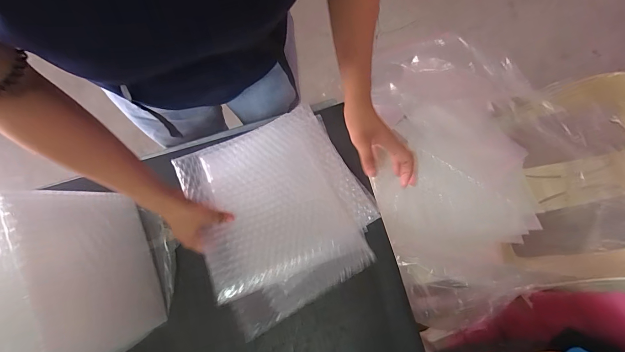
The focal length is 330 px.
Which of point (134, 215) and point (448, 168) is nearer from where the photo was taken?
point (134, 215)

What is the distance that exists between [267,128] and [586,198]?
2.284 ft

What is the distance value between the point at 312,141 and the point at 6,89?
0.405 meters

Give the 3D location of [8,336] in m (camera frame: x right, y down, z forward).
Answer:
(-0.354, 0.187, 0.380)

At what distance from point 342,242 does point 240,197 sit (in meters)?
0.187

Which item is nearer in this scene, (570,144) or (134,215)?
(134,215)

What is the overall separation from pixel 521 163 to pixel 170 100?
2.757ft

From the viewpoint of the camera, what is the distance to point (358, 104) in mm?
466

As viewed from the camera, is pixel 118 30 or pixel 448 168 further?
pixel 448 168

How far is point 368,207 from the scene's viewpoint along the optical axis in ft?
1.908

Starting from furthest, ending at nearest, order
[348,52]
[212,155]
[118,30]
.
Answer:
1. [212,155]
2. [348,52]
3. [118,30]

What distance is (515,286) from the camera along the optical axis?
2.077 ft

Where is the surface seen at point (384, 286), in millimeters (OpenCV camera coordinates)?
(136, 208, 612)

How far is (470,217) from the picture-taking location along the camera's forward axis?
2.311 ft

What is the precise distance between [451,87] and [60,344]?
0.886 m

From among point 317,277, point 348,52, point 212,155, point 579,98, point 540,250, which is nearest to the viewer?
point 348,52

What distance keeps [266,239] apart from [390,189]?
1.388 feet

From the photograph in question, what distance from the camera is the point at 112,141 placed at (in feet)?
1.341

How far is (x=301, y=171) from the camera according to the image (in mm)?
566

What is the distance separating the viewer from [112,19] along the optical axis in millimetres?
324

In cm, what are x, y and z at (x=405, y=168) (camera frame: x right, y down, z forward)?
(13.5, -1.0, 47.7)

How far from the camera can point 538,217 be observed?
799 mm

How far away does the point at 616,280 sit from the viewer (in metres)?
0.590
